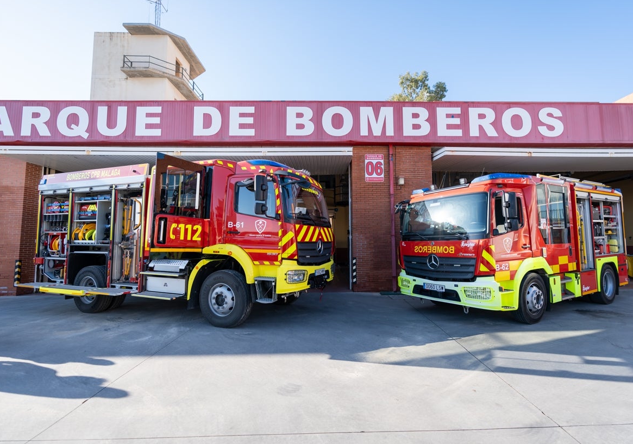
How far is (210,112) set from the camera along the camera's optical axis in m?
9.98

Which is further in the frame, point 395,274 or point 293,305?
point 395,274

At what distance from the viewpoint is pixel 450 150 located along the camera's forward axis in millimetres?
9787

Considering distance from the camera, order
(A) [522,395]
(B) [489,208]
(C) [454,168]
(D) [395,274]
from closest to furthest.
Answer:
(A) [522,395], (B) [489,208], (D) [395,274], (C) [454,168]

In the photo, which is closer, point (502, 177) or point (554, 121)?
point (502, 177)

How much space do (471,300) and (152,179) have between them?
638 cm

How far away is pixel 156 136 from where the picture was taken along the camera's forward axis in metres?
9.87

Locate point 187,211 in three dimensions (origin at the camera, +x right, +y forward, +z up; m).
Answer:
(-2.44, 6.04, 0.20)

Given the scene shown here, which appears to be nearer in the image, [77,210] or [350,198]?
[77,210]

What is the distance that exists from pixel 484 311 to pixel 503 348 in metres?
2.53

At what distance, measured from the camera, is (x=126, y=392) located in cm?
342

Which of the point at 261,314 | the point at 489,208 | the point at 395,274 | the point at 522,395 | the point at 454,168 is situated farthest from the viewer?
the point at 454,168

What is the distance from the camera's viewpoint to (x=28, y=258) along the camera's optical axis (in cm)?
1015

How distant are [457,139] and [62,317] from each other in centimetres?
1130

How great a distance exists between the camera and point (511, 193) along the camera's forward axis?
5.58 metres

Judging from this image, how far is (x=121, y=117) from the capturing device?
32.4 ft

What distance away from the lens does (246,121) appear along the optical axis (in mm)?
9969

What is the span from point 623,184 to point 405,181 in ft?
42.5

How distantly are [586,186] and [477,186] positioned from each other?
3.78 metres

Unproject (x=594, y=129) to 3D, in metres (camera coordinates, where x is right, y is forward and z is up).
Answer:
(8.78, 10.19, 2.91)

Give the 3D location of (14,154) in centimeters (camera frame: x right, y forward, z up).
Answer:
(-905, 958, 202)

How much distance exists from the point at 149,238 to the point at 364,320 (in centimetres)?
451

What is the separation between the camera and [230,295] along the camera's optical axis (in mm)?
5830
